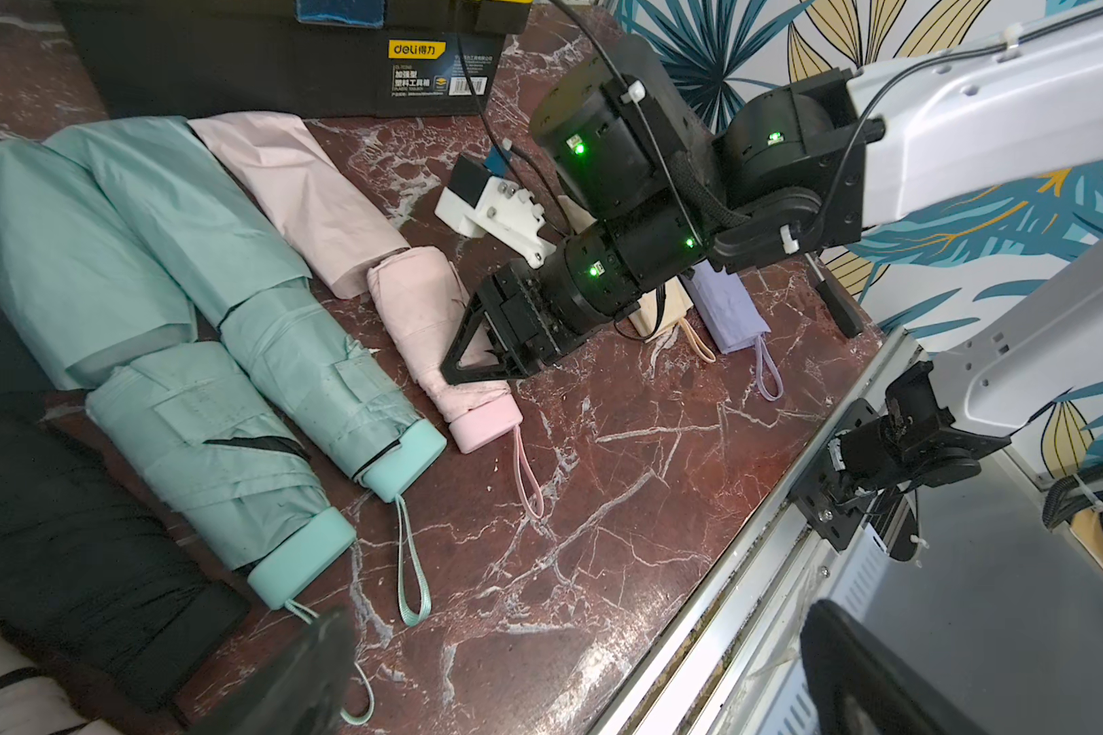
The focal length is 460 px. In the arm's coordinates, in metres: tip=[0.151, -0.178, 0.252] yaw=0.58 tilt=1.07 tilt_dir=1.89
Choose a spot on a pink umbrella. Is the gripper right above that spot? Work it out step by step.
Pink umbrella: pixel (415, 308)
Going straight down, the gripper lands at: (416, 646)
Offset right in the picture: about -0.042 m
Offset up in the picture: about 0.208 m
Picture right, in the arm's axes = (cos(yaw), sin(yaw)) = (cos(0.58), sin(0.58)) = (0.836, 0.548)
Picture up, in the arm's axes = (-sin(yaw), cos(yaw)) = (-0.548, 0.836)
Move = offset right * picture right + offset up * picture up = -0.042 * (0.836, 0.548) + 0.208 * (-0.548, 0.836) = (-0.149, 0.151) m
Target = tip + move = (0.151, -0.178) + (-0.149, 0.151) = (0.002, -0.027) m
Length of the move = sqrt((-0.149)^2 + 0.151^2) = 0.212 m
Lined up (within 0.02 m)? 0.212 >= 0.02, so no
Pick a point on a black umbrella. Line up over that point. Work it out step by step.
Black umbrella: pixel (56, 521)
Going straight down, the gripper lands at: (416, 646)
Offset right in the picture: about -0.182 m
Offset up in the picture: about 0.049 m
Picture right, in the arm's axes = (cos(yaw), sin(yaw)) = (cos(0.58), sin(0.58)) = (0.836, 0.548)
Picture up, in the arm's axes = (-sin(yaw), cos(yaw)) = (-0.548, 0.836)
Move = offset right * picture right + offset up * picture up = -0.182 * (0.836, 0.548) + 0.049 * (-0.548, 0.836) = (-0.179, -0.059) m
Target = tip + move = (0.151, -0.178) + (-0.179, -0.059) = (-0.028, -0.237) m
Length of the move = sqrt((-0.179)^2 + (-0.059)^2) = 0.188 m
Lined up to begin with (within 0.02 m)? 0.188 >= 0.02, so no
